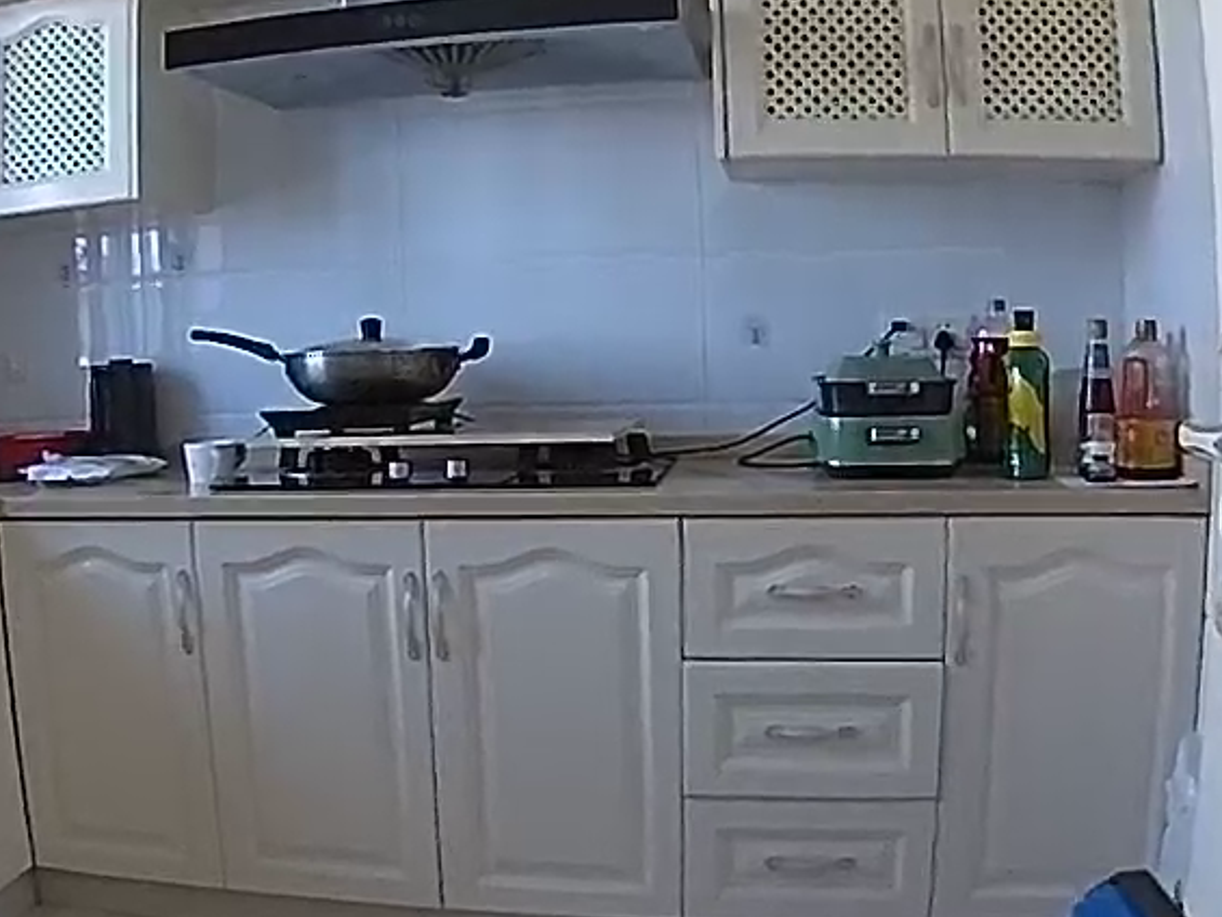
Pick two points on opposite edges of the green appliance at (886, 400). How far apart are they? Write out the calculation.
Real size ≈ 23.6 cm
Edge pixels: (816, 400), (963, 400)
Size in pixels = 963 - 816 = 147 px
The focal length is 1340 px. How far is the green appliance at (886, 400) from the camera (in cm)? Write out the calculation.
Distance = focal length · real size / size in pixels = 1340 · 23.6 / 147 = 215.1 cm
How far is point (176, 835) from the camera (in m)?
2.256
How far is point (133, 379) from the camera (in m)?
2.620
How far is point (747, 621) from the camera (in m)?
1.989
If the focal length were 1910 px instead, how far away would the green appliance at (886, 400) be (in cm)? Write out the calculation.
Distance = focal length · real size / size in pixels = 1910 · 23.6 / 147 = 306.6 cm
